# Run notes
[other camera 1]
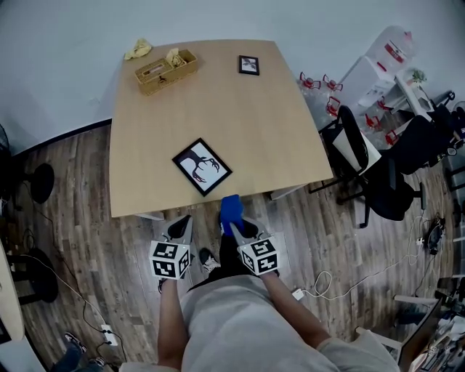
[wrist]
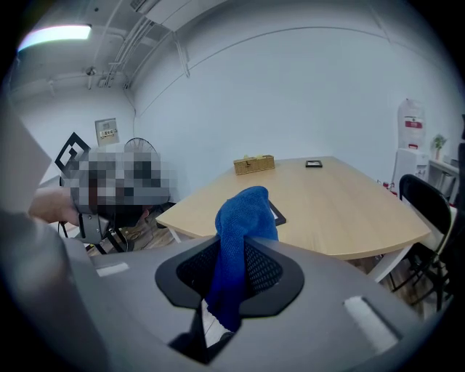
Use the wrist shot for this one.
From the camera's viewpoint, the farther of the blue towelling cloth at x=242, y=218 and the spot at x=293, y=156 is the spot at x=293, y=156.
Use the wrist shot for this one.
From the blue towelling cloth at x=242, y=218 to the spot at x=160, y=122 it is 270.5cm.
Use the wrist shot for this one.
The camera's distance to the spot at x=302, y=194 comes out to 41.6cm.
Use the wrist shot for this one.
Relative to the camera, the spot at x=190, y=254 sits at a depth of 6.6cm.
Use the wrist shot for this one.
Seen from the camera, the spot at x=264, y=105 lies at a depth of 104.6cm.
